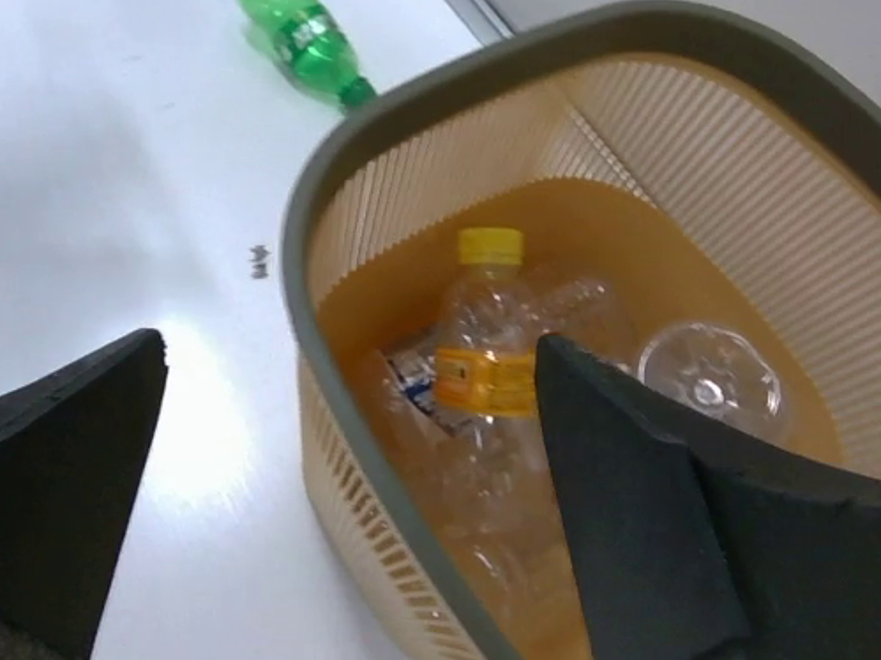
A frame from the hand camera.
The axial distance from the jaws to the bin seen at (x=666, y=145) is 182 mm.
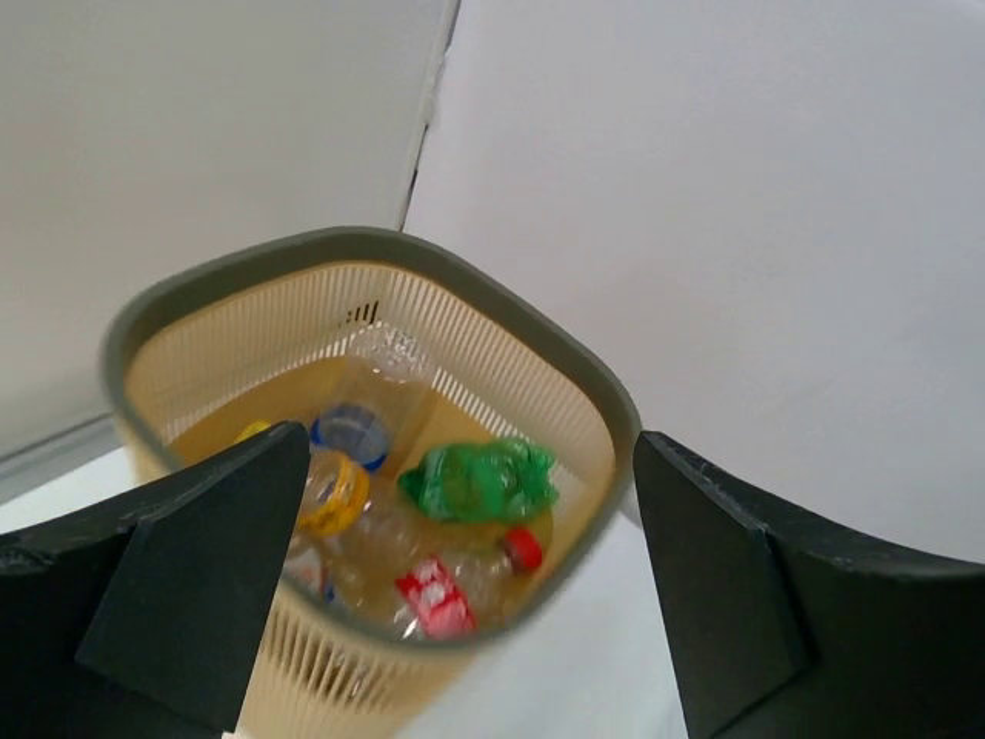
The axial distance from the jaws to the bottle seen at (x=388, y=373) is 223 mm.
